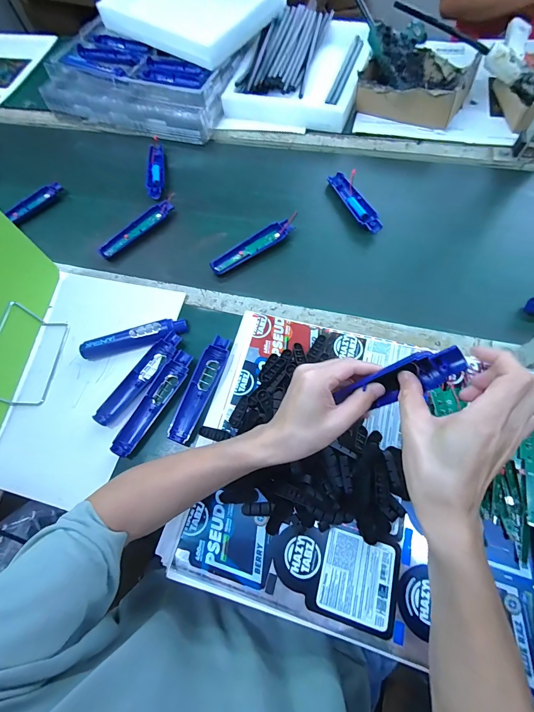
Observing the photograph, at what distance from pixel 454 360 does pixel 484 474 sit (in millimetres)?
94

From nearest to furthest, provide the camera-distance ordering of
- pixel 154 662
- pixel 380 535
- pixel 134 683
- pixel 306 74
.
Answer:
1. pixel 134 683
2. pixel 154 662
3. pixel 380 535
4. pixel 306 74

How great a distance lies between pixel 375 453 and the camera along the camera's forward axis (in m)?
0.405

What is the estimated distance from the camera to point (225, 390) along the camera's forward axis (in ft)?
1.598

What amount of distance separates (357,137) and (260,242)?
1.180ft

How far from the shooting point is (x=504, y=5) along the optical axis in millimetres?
735

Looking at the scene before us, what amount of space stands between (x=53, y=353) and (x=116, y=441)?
20.9 cm

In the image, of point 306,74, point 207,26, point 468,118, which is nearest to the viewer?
point 468,118

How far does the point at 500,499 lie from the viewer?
1.258 feet

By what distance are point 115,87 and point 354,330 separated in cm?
79.4

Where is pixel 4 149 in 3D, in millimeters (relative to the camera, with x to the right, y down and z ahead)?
(-696, -547, 844)

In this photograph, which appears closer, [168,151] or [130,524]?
[130,524]

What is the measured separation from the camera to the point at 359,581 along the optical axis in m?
0.370

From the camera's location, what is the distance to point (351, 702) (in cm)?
44.3

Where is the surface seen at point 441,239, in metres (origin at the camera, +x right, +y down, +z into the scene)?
(0.343, -0.228, 0.624)

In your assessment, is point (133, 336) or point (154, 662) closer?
point (154, 662)

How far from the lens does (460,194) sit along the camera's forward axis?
65.3cm

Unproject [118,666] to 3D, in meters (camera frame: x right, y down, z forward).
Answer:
(-0.123, 0.258, 0.264)

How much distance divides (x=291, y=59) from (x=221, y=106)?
0.219 meters

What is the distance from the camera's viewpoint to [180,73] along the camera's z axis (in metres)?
0.736

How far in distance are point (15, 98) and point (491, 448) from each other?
4.507 ft

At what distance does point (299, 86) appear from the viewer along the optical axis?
2.434 ft

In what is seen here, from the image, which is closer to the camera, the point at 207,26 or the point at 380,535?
the point at 380,535
